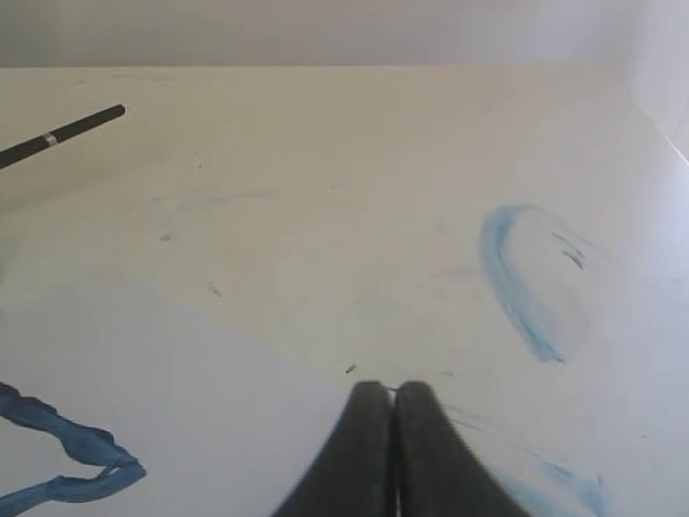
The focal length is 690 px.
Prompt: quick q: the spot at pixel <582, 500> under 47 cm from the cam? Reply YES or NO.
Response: YES

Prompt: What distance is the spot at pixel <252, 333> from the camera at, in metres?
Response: 0.378 m or so.

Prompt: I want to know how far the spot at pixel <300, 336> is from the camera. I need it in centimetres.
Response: I'd estimate 37.6 cm.

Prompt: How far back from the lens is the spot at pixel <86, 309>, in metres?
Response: Maybe 0.394 m.

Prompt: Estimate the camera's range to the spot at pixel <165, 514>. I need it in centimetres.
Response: Its depth is about 28.8 cm.

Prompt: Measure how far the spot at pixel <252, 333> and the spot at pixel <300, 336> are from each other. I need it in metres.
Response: Somewhere around 0.026 m.

